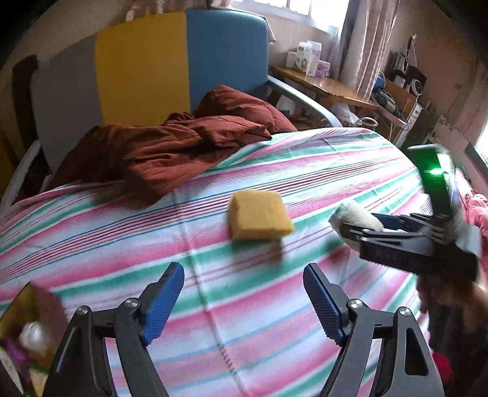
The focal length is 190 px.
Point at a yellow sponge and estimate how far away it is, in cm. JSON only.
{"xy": [259, 215], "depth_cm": 20.6}
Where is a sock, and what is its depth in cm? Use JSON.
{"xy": [357, 214], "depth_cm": 20.0}
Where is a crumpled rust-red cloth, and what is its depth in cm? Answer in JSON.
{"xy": [183, 143], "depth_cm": 25.5}
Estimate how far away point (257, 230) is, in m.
0.20
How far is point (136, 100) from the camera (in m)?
0.54
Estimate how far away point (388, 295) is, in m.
0.19
